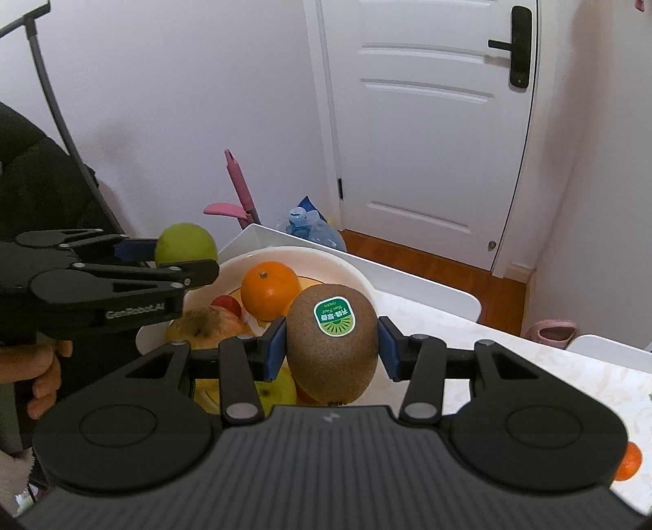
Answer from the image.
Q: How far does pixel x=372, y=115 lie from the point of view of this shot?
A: About 108.6 centimeters from the camera.
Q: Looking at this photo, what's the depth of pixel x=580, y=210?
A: I'd estimate 66.2 centimeters.
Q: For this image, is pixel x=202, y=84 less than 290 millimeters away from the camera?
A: Nope.
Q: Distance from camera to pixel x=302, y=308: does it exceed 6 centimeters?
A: Yep.
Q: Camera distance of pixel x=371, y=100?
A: Roughly 104.4 centimeters from the viewpoint.
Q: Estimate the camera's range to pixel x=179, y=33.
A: Roughly 55.2 centimeters from the viewpoint.
